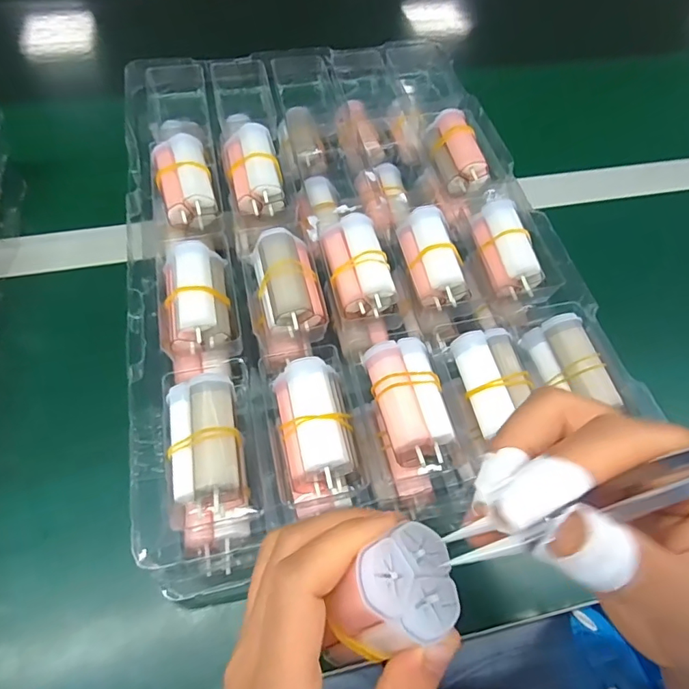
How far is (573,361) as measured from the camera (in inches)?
10.79

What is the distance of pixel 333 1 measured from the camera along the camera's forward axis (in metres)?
1.36

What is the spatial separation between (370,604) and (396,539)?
22 mm

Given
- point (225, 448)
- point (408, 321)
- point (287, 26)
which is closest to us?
point (225, 448)

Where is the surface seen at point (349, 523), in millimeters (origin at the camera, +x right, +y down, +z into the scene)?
(2, 64, 172)

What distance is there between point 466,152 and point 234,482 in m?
0.28

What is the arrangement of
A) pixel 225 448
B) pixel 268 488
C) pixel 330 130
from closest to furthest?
1. pixel 225 448
2. pixel 268 488
3. pixel 330 130

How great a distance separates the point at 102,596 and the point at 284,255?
8.60 inches

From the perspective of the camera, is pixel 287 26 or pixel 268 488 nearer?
pixel 268 488

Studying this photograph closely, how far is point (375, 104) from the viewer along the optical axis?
453mm

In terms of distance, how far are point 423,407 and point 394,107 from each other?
0.30m

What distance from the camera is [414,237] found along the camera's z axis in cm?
31.8

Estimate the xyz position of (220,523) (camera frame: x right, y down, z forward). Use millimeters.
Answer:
(-65, 93, 249)

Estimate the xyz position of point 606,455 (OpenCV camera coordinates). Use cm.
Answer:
(7.6, 3.2, 13.9)

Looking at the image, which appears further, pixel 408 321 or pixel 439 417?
pixel 408 321

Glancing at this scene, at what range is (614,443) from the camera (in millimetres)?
139

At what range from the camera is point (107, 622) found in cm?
25.6

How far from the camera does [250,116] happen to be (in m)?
0.42

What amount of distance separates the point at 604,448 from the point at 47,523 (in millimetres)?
302

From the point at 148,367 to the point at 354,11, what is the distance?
1.47m

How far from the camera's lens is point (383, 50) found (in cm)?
42.8

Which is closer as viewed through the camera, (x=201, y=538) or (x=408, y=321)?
(x=201, y=538)

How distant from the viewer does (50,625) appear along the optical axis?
254 mm
